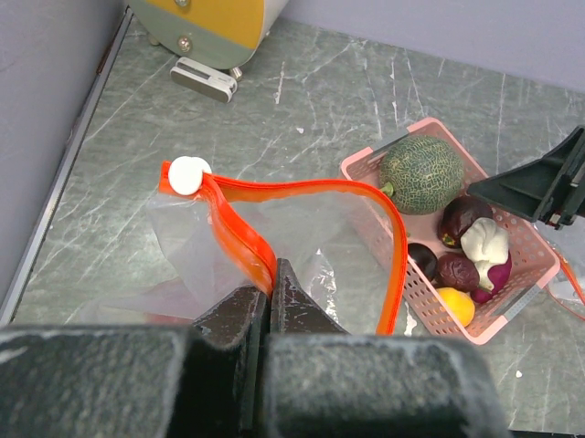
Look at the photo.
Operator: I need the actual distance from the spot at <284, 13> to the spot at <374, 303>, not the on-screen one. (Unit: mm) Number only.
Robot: 583
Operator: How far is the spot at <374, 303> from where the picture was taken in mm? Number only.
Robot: 516
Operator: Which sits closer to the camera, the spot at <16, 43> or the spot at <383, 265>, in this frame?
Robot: spot at <16, 43>
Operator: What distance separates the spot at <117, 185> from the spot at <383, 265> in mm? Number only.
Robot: 403
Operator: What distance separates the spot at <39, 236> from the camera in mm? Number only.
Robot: 459
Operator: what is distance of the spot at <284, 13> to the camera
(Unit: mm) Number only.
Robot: 708
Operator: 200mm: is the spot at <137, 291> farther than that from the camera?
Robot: Yes.
